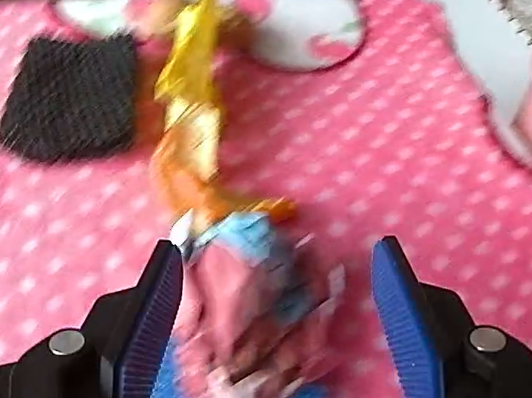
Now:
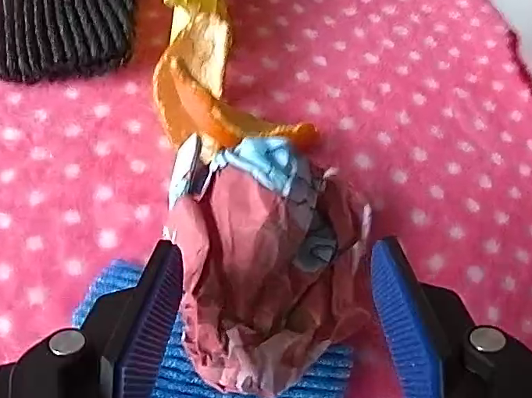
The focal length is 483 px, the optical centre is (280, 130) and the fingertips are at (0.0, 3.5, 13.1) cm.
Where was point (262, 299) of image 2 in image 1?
[244, 345]
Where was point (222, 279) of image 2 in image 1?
[209, 331]
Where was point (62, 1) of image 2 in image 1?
[73, 90]
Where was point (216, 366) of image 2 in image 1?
out of view
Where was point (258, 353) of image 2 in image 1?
[241, 386]
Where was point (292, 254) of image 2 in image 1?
[269, 309]
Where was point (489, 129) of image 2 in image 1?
[458, 192]
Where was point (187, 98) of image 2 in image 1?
[183, 180]
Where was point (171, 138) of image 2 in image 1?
[169, 214]
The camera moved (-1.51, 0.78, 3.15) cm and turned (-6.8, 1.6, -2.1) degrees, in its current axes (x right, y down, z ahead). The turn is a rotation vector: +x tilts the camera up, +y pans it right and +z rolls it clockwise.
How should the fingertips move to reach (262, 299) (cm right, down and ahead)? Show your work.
Same point in image 1: (244, 345)
Lens distortion: too large to triangulate
Depth ≈ 13.2 cm
Right of the camera ≈ -0.5 cm
Down from the camera ≈ 4.8 cm
Offset = (right, down, depth) - fingertips = (-0.5, 4.8, 13.2) - (0.0, 3.5, 13.1) = (-0.5, 1.3, 0.1) cm
Is that point where the fingertips would close? maybe
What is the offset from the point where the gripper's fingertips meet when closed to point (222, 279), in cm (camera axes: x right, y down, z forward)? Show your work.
Same point in image 1: (209, 331)
Lens distortion: too large to triangulate
Depth ≈ 13.2 cm
Right of the camera ≈ -1.7 cm
Down from the camera ≈ 4.2 cm
Offset = (right, down, depth) - fingertips = (-1.7, 4.2, 13.2) - (0.0, 3.5, 13.1) = (-1.7, 0.7, 0.1) cm
Is that point where the fingertips would close? yes
